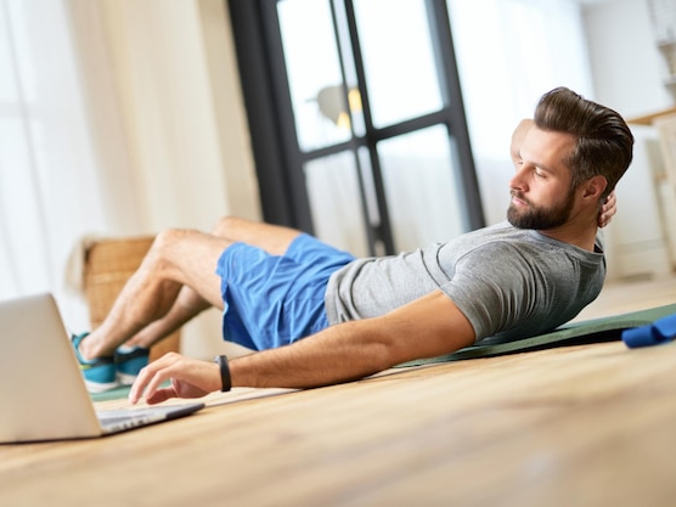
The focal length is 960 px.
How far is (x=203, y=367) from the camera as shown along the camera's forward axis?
62.6 inches

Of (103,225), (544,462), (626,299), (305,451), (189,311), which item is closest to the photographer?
(544,462)

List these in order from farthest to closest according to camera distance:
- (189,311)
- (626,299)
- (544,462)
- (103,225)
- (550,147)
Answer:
1. (103,225)
2. (626,299)
3. (189,311)
4. (550,147)
5. (544,462)

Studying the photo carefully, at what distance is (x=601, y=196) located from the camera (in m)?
1.88

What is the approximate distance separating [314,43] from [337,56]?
0.56 feet

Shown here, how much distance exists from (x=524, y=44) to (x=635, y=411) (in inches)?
211

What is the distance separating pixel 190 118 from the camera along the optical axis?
4.63 meters

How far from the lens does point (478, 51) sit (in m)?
4.79

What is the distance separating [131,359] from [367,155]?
1.95m

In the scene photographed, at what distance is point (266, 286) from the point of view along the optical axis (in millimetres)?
2336

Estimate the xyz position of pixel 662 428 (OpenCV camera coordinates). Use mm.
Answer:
(278, 150, 821)

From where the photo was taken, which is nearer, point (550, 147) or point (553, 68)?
point (550, 147)

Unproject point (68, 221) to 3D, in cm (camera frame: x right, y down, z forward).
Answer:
(-119, -14, 419)

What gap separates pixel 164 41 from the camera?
4640 mm

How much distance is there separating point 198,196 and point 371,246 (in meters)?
0.88

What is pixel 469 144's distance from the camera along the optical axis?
419cm

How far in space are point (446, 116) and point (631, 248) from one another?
10.3ft

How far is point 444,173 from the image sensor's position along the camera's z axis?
4.29 metres

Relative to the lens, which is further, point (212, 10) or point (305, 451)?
point (212, 10)

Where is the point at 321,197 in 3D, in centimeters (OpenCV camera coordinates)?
(-8, -27, 467)

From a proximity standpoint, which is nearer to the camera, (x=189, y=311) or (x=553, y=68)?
(x=189, y=311)

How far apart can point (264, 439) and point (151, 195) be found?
3597 mm

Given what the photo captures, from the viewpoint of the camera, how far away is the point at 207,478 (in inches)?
36.2
